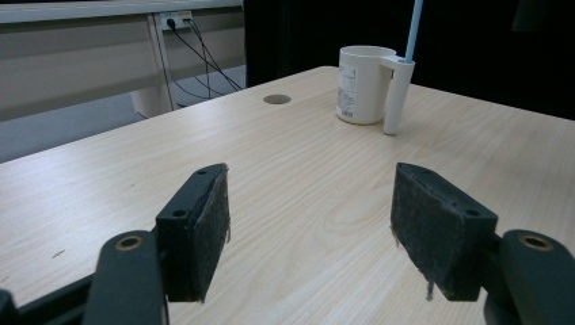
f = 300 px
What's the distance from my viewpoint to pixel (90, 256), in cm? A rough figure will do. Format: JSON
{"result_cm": 23}
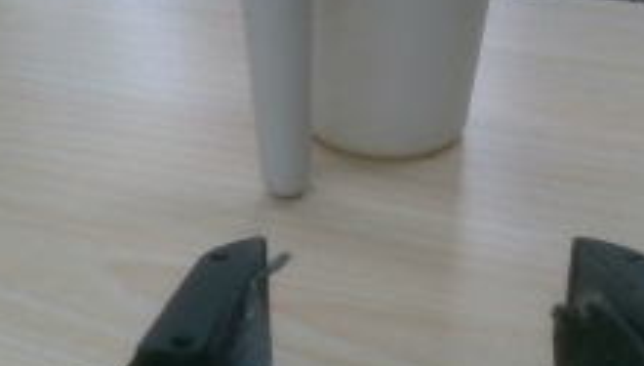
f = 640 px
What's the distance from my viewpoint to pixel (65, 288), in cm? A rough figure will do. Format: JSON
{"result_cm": 19}
